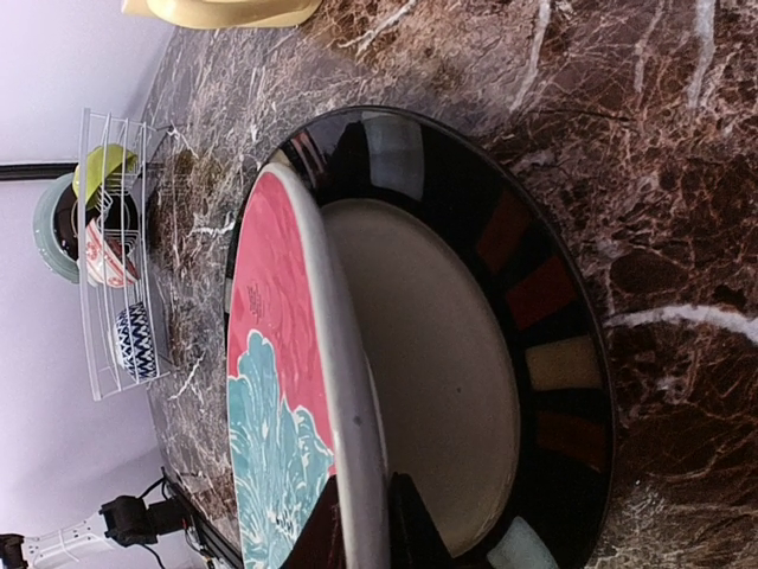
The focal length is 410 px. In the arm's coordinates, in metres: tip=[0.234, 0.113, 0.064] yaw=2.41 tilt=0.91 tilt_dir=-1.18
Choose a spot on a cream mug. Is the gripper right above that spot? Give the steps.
Cream mug: at (201, 20)
Spot straight below the gripper: (470, 439)
Offset right in the image ≈ -0.081 m
Offset up in the image ≈ 0.154 m
Image right, in the arm's axes = (cos(yaw), sin(yaw)) = (cos(2.41), sin(2.41)) = (-0.744, 0.668)
Image up, in the arm's axes = (-sin(yaw), cos(yaw)) = (-0.668, -0.744)
Move = offset right · image right + offset up · image up = -0.081 · (-0.744, 0.668) + 0.154 · (-0.668, -0.744) = (-0.043, -0.169) m
New position = tip + move = (0.234, 0.113) + (-0.043, -0.169) = (0.191, -0.056) m
Length of the move = √((-0.043)² + (-0.169)²) = 0.174 m
Lined up (within 0.02 m)? 0.174 ≥ 0.02, so no
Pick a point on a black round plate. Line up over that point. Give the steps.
Black round plate: at (396, 157)
Spot straight below the gripper: (470, 439)
Offset right in the image ≈ -0.024 m
Offset up in the image ≈ 0.090 m
Image right, in the arm's axes = (cos(yaw), sin(yaw)) = (cos(2.41), sin(2.41)) = (-0.744, 0.668)
Image up, in the arm's axes = (-sin(yaw), cos(yaw)) = (-0.668, -0.744)
Move = offset right · image right + offset up · image up = -0.024 · (-0.744, 0.668) + 0.090 · (-0.668, -0.744) = (-0.042, -0.083) m
New position = tip + move = (0.234, 0.113) + (-0.042, -0.083) = (0.192, 0.030) m
Length of the move = √((-0.042)² + (-0.083)²) = 0.093 m
Lined up before the move (within 0.02 m)? 0.093 ≥ 0.02, so no
